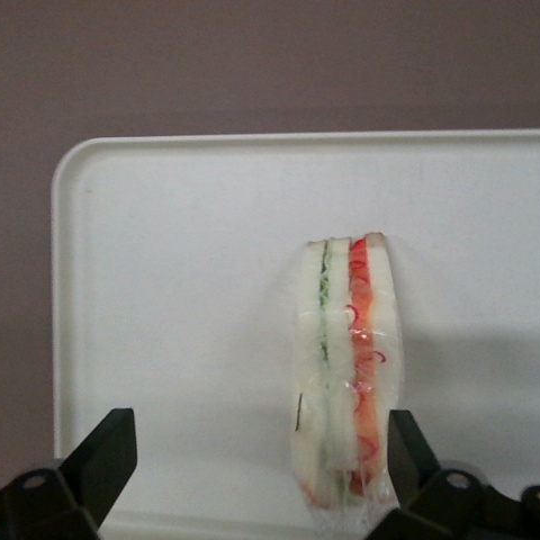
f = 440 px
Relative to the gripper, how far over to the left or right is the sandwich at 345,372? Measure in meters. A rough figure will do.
Right by 0.03 m.

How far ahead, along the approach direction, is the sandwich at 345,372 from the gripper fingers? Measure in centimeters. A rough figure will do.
4 cm.

